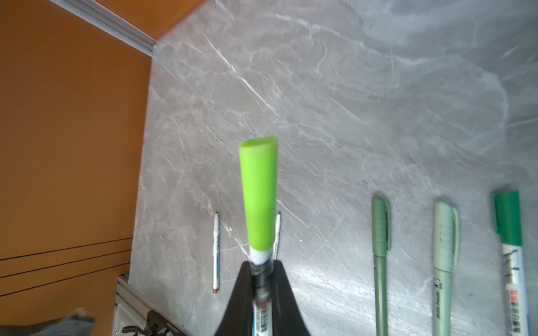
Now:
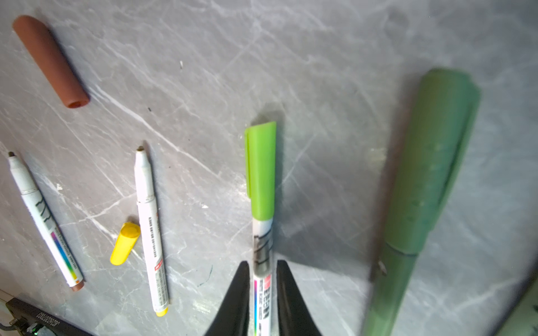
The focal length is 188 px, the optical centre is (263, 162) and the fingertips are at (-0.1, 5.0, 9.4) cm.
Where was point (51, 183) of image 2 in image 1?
[227, 227]
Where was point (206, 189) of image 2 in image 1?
[302, 232]
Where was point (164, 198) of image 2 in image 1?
[282, 235]
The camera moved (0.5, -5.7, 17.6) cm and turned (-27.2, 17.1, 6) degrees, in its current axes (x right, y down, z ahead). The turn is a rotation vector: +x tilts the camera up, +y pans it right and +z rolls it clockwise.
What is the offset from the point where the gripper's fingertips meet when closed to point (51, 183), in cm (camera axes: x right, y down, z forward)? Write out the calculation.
In image 1: (227, 227)
Lens distortion: small
Without the rotation = (227, 227) rotated by (27.2, -17.1, -6) degrees = (169, 143)
Parallax in x = 169 - 51 = 118 px
Pixels from centre = 169 - 263 = -94 px
Depth = (focal length · move right - pixels from centre · move ahead) / parallax = (188 · 0.5 - (-94) · 17.6) / 118 = (94 - (-1654.4)) / 118 = 1748.4 / 118 = 14.8 cm
Right of the camera ≈ -16.6 cm
Down from the camera ≈ 1.5 cm
From the fingertips = (right, down, depth) - fingertips = (-16.6, 1.5, 14.8) - (-0.1, 5.0, 9.4) = (-16.5, -3.5, 5.4) cm
Between the fingers? no
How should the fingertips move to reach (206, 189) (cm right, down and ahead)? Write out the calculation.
In image 1: (302, 232)
Lens distortion: small, but non-square pixels can throw off triangulation
Depth ≈ 10.4 cm
Right of the camera = (x - centre x) · depth / focal length = (206 - 263) · 10.4 / 188 = -3.2 cm
Down from the camera = (y - centre y) · depth / focal length = (189 - 162) · 10.4 / 188 = 1.5 cm
From the fingertips = (right, down, depth) - fingertips = (-3.2, 1.5, 10.4) - (-0.1, 5.0, 9.4) = (-3.1, -3.5, 1.0) cm
Between the fingers? no
